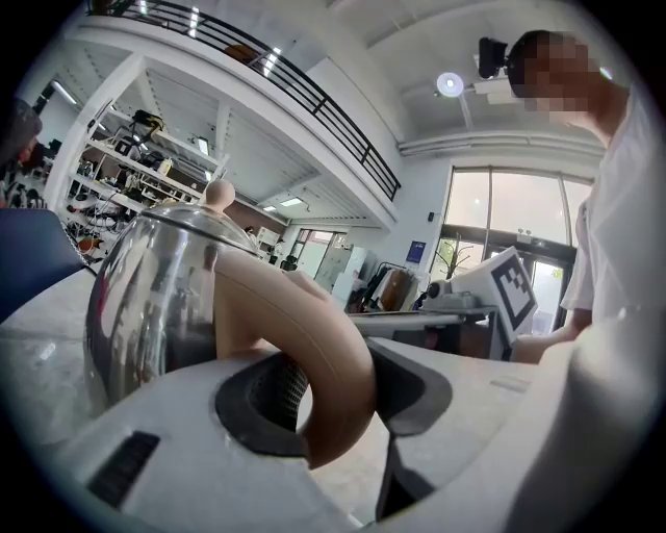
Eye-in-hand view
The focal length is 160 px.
pixel of the handle = <312, 333>
